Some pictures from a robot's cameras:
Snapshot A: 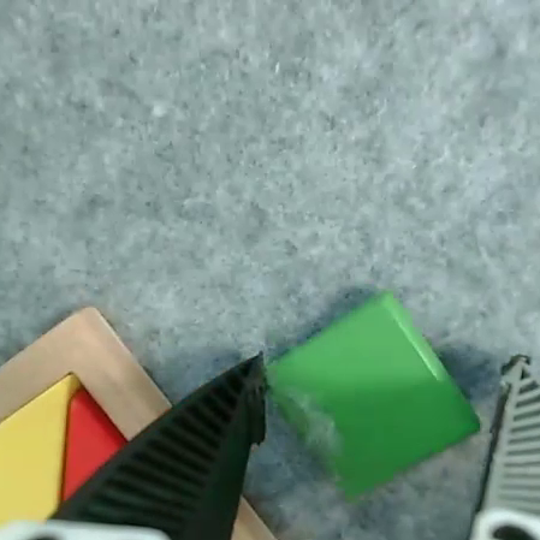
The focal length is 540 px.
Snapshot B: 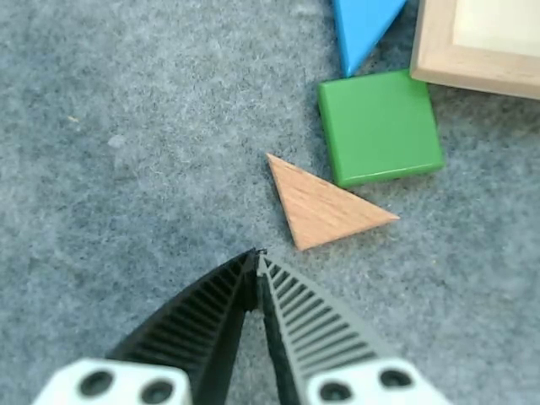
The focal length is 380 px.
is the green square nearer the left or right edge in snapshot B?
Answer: right
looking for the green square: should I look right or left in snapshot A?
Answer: right
